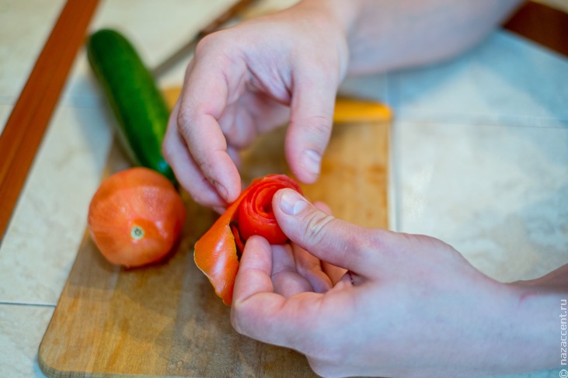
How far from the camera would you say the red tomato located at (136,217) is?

54.2 centimeters

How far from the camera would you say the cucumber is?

63.6 centimeters

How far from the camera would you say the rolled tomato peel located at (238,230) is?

53.5 centimeters

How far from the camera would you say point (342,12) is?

61.5 centimeters

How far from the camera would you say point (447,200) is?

61.8 centimeters

